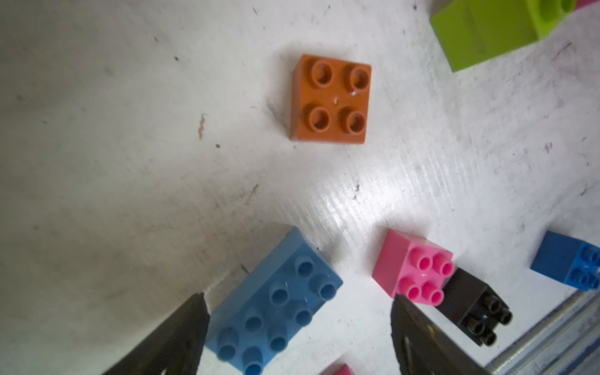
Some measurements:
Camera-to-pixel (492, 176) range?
Approximately 14.0 centimetres
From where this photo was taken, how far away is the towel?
I'd need a view that shows the towel, and this one doesn't.
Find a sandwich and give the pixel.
I'd need a view that shows the sandwich, and this one doesn't.
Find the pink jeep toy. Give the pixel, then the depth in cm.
I don't see the pink jeep toy anywhere in the frame.
